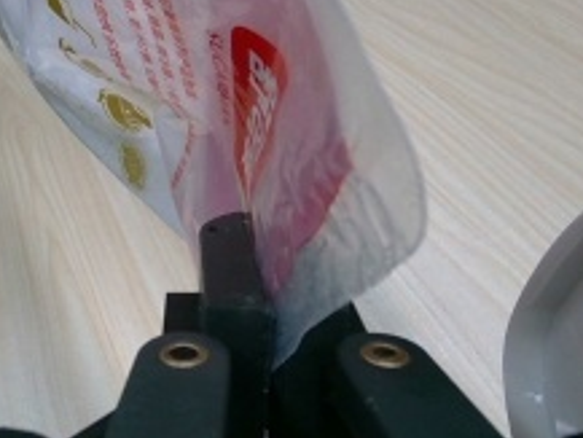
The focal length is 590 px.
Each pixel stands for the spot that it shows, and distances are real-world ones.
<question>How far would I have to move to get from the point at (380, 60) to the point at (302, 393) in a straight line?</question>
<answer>35.4 centimetres.</answer>
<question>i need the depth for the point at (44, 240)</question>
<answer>31.8 centimetres.</answer>
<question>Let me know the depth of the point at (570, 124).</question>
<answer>36.4 centimetres.</answer>
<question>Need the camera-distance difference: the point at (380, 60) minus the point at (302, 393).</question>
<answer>32.4 centimetres.</answer>
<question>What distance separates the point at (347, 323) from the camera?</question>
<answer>8.7 centimetres.</answer>
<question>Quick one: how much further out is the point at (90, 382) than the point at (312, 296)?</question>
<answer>18.5 centimetres.</answer>
